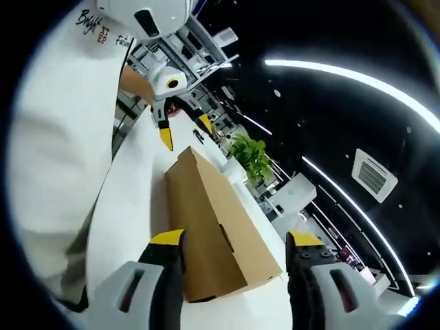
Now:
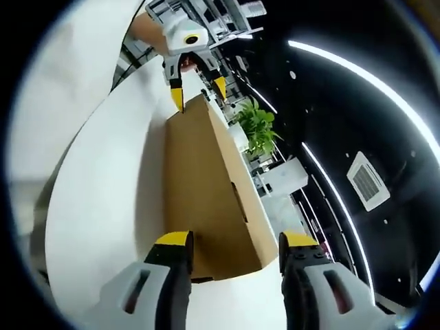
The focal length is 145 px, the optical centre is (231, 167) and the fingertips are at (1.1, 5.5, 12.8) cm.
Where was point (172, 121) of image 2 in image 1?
[169, 173]
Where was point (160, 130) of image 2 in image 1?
[161, 183]
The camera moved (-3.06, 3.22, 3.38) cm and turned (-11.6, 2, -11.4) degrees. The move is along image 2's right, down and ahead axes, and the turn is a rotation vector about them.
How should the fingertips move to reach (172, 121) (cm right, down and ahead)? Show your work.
Match in image 1: (169, 173)
Lens distortion: too large to triangulate
Depth ≈ 25.4 cm
Right of the camera ≈ -11.5 cm
Down from the camera ≈ -8.9 cm
From the fingertips = (right, down, depth) - fingertips = (-11.5, -8.9, 25.4) - (1.1, 5.5, 12.8) = (-12.6, -14.4, 12.6) cm
Is that point where the fingertips would close? no
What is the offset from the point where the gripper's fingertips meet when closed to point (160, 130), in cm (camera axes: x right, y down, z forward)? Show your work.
Match in image 1: (161, 183)
Lens distortion: too large to triangulate
Depth ≈ 23.1 cm
Right of the camera ≈ -12.7 cm
Down from the camera ≈ -6.7 cm
From the fingertips = (right, down, depth) - fingertips = (-12.7, -6.7, 23.1) - (1.1, 5.5, 12.8) = (-13.8, -12.2, 10.3) cm
Is that point where the fingertips would close? no
